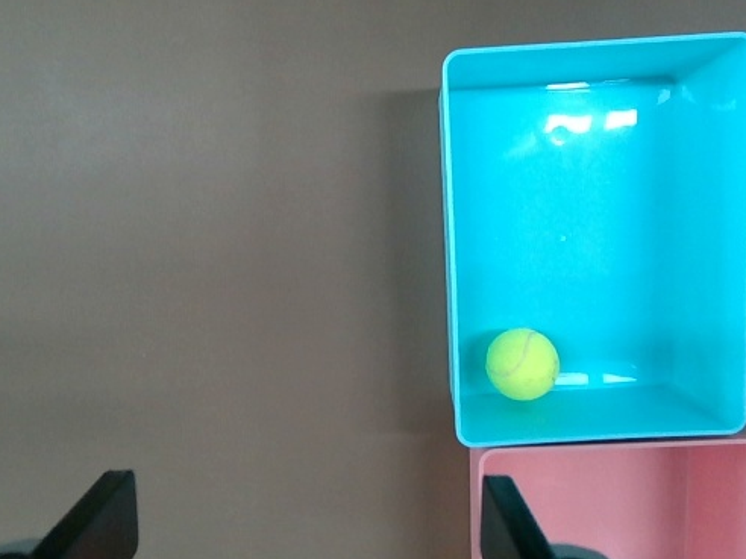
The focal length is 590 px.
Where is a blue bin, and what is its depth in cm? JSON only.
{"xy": [599, 158], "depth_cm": 55.4}
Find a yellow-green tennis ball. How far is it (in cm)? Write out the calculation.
Position in the image: (522, 356)
Edges: (485, 365), (558, 365)
Apparent size = 558 - 485 = 73 px
Real size ≈ 6.4 cm
Depth = focal length × real size / apparent size = 590 × 6.4 / 73 = 51.7 cm
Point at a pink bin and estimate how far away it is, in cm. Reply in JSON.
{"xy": [673, 511], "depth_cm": 59.3}
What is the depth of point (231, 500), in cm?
60.2
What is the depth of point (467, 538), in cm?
60.2
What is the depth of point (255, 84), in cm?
55.2
